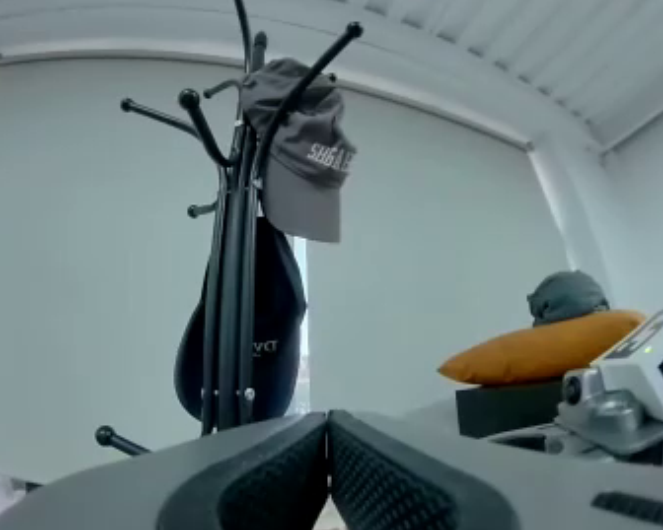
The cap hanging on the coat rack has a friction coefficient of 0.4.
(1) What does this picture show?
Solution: It shows a low view past a gripper's closed fingers of a black coat rack with a cap on it, in a pale room with an orange cushion-like object off to the right.
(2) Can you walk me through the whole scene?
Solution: A black coat rack with curved arms stands in front of pale panels, with a grey cap hanging near its top and a dark item with pale lettering hanging lower down. To the right, an orange cushion-like object rests on a dark box with a grey item on top, next to some white and grey equipment. The closed gripper fingers are at the bottom, and a ribbed white ceiling is overhead.
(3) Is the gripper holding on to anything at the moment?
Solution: No, its fingers are closed together with nothing visible between them.
(4) Estimate how far from the lens the point at (160, 333) is.
Solution: 32 inches.
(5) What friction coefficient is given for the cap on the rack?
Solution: The cap's friction coefficient is given as 0.4.
